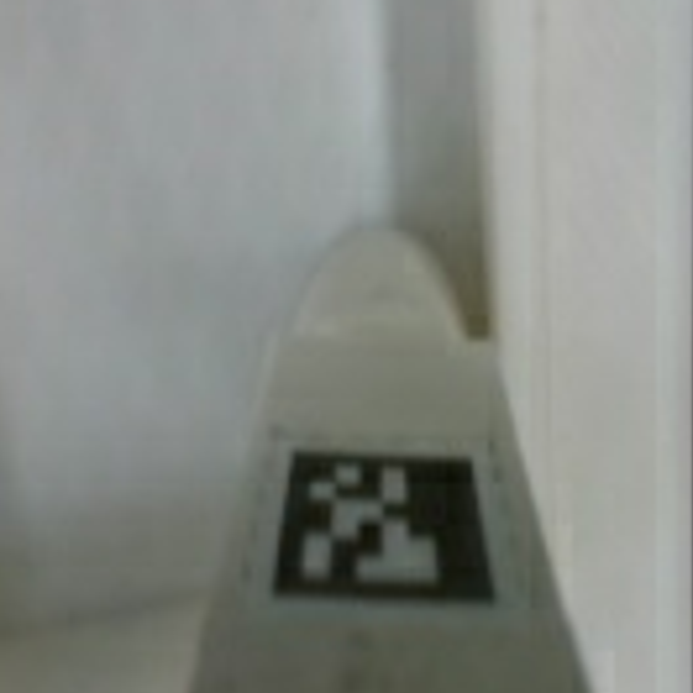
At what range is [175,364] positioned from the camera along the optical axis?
0.147 metres

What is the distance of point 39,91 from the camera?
0.141m

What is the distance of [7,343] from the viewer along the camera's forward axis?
0.148m

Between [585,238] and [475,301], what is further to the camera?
[475,301]

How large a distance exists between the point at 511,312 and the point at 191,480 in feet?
0.208

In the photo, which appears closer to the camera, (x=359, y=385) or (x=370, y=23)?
(x=359, y=385)

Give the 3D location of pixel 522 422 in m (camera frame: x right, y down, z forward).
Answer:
(0.026, 0.006, 0.121)

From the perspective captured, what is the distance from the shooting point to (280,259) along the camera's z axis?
143 mm

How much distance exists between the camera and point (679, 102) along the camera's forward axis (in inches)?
4.38

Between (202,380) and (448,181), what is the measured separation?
1.87 inches

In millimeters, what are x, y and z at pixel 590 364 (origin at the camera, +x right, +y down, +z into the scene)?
(35, 1, 118)

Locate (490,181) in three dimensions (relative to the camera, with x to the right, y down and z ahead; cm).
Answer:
(2.0, -1.3, 11.5)

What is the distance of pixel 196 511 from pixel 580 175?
77 mm

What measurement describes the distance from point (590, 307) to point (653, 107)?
0.057ft

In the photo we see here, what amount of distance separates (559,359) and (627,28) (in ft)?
0.089

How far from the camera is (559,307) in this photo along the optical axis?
0.385ft

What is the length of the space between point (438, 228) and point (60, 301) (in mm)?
66

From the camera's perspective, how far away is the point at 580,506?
12.2cm

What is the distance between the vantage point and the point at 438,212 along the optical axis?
0.461 ft

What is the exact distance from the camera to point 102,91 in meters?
0.140

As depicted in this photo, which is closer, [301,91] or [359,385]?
[359,385]
